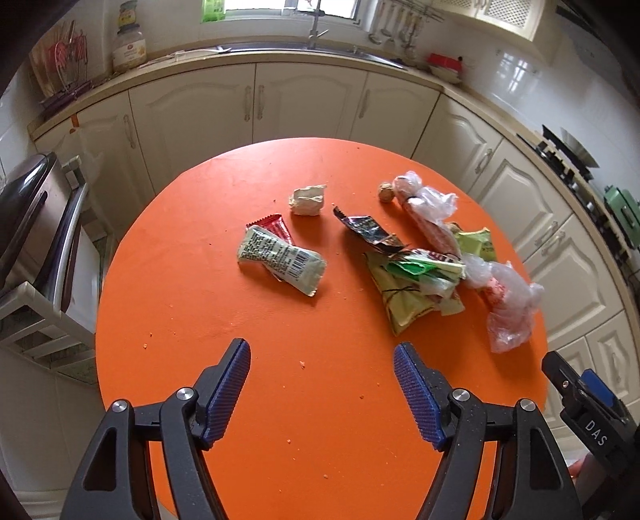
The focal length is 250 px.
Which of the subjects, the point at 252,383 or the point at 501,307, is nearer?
the point at 252,383

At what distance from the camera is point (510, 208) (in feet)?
2.52

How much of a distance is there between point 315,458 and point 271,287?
15.8cm

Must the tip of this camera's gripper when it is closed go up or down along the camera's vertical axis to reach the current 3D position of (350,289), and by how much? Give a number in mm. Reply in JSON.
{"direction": "up", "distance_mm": 26}

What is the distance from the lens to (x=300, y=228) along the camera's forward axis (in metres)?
0.27

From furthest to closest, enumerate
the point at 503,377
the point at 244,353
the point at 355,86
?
the point at 355,86
the point at 503,377
the point at 244,353

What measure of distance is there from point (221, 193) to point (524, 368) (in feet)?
1.56

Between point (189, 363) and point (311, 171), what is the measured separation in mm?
292

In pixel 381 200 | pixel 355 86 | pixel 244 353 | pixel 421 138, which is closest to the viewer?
pixel 244 353

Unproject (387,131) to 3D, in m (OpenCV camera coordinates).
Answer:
(0.322, -0.716, 1.008)

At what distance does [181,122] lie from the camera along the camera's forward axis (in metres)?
0.64

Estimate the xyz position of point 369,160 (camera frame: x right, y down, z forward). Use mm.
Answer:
(83, -204, 381)

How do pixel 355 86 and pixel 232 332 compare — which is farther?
pixel 355 86

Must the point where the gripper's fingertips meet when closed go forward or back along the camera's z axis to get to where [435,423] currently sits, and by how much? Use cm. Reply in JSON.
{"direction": "back", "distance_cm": 6.5}

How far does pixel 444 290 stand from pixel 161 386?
0.891ft

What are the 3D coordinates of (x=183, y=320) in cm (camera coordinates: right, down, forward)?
(-12.4, 3.6, 19.7)

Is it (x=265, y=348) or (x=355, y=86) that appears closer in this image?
(x=265, y=348)

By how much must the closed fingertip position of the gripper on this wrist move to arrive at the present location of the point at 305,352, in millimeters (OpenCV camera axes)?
(-13, 26, 74)

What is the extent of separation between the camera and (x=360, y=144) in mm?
407

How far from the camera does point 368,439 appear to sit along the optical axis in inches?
6.82

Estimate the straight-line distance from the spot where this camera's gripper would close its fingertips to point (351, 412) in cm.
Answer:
9.5

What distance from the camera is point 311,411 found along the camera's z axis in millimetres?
180

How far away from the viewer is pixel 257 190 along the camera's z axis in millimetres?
297

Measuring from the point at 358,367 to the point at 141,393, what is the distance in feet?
0.64

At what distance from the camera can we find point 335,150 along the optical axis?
37.9 centimetres

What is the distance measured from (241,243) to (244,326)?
0.09 m

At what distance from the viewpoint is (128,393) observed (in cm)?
15.2
